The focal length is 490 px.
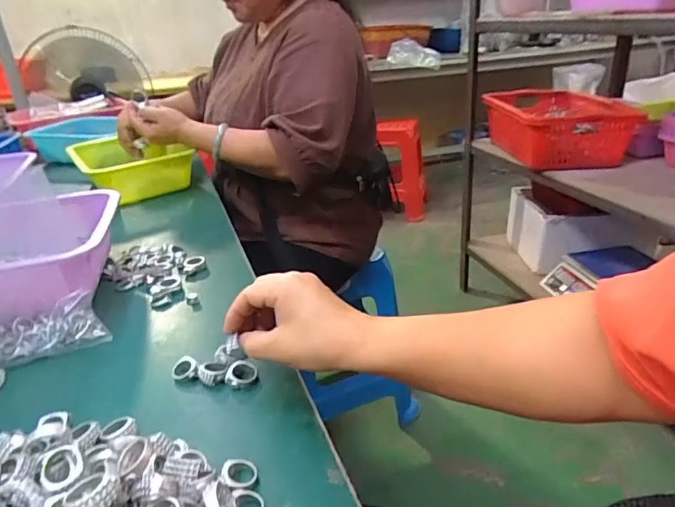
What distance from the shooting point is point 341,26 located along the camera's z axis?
0.850 m

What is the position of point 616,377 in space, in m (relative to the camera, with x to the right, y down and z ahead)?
(0.179, 0.080, 0.313)

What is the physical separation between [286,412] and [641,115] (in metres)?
1.171

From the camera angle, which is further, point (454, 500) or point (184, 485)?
point (454, 500)

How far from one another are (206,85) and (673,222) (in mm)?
1040

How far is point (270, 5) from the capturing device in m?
0.924

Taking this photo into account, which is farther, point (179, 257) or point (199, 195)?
point (199, 195)

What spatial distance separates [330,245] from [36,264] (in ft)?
1.857

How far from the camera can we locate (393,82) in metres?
2.334

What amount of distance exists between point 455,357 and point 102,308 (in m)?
0.385

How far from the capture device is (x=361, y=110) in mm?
881

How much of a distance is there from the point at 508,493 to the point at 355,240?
25.81 inches

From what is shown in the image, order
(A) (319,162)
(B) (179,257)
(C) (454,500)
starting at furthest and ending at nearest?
(C) (454,500), (A) (319,162), (B) (179,257)

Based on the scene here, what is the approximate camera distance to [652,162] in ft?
3.913

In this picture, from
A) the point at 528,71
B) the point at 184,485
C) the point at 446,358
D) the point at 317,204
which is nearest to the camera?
the point at 184,485

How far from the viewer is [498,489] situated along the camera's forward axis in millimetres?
1083

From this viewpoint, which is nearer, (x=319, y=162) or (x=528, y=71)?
(x=319, y=162)

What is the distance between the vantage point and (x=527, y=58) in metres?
2.169

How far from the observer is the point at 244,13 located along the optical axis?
3.118 ft

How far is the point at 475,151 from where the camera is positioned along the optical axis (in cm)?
154.8

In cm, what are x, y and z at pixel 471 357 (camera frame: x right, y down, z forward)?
(9.2, 7.1, 33.5)

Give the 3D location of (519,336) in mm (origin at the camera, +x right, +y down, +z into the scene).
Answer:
(125, 57, 335)

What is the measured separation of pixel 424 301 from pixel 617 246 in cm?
69.6
